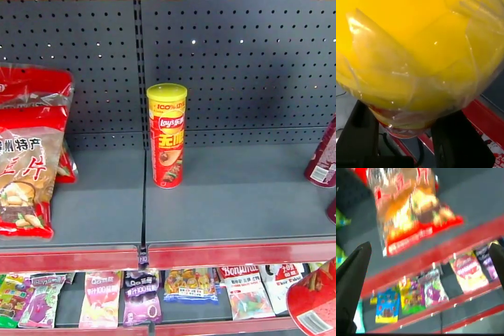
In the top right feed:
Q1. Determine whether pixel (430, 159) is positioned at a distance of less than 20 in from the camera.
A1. No

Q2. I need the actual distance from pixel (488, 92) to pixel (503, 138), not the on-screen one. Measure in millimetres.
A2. 71 mm

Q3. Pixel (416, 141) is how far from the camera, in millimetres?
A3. 1023 mm

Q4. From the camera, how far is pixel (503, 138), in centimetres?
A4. 28.0 cm

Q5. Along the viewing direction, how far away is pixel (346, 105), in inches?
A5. 47.5 in

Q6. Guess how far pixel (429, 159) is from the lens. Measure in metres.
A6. 0.984 m

